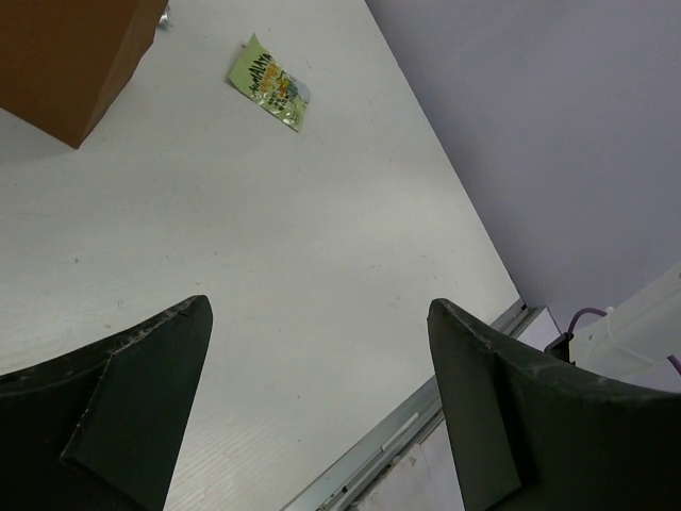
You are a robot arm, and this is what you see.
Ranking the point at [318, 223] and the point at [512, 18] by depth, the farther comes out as the point at [512, 18].
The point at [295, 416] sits 38.0 centimetres from the camera.
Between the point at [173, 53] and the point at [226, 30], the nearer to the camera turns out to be the point at [173, 53].
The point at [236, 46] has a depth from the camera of 52.3 centimetres.
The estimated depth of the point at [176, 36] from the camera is 46.3 centimetres.
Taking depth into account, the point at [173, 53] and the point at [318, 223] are 24.4 centimetres apart.
